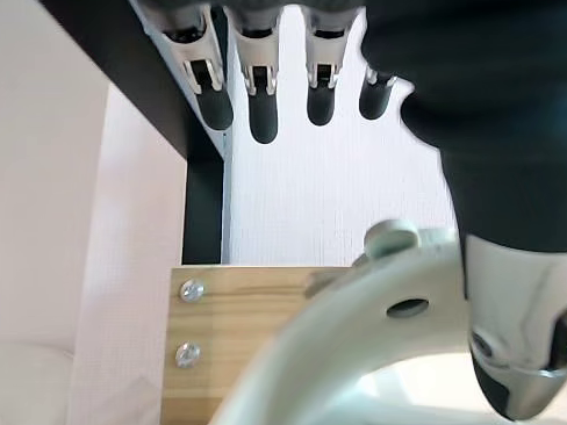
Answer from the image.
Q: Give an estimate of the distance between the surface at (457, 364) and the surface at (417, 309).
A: Looks like 4.0 cm.
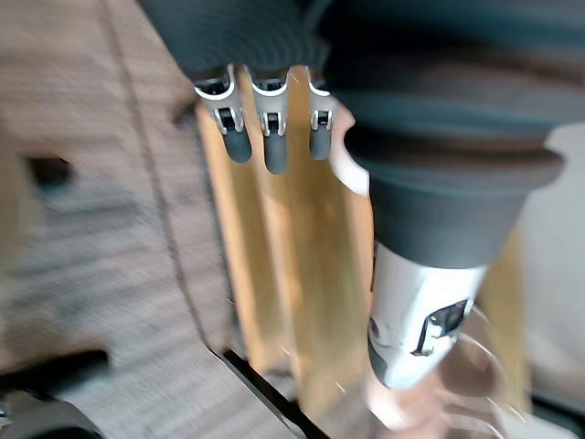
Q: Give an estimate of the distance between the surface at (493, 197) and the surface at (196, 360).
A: Looks like 76.6 cm.
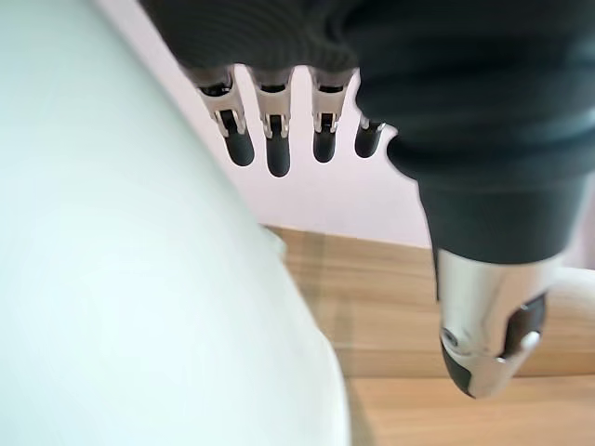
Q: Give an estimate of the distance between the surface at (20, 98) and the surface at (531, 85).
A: Looks like 13.0 cm.
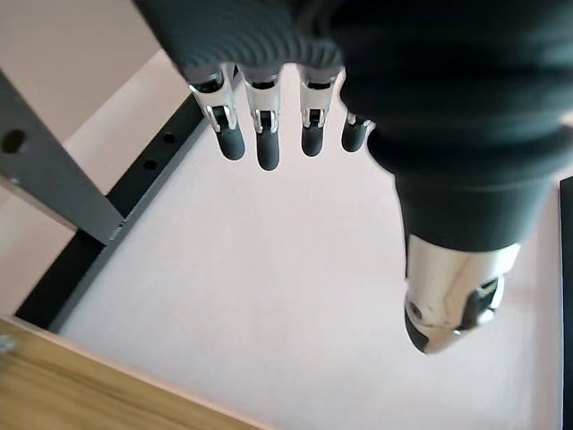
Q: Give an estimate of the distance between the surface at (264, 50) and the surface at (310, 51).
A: Looks like 1.1 cm.
